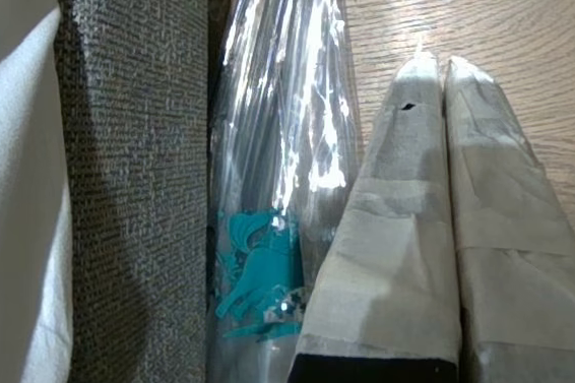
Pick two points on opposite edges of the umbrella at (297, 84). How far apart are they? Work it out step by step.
Physical size ≈ 11.0 cm
Opposite edges: (219, 83), (351, 85)
Apparent size = sqrt((351 - 219)^2 + (85 - 83)^2) = 132 px
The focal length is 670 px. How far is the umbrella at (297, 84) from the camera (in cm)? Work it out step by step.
Distance = focal length * physical size / apparent size = 670 * 11.0 / 132 = 55.8 cm
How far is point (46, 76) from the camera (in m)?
0.264
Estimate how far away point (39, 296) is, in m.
0.245
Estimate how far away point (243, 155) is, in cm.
52.0
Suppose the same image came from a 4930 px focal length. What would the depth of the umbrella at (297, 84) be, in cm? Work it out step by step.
Distance = focal length * physical size / apparent size = 4930 * 11.0 / 132 = 410.8 cm
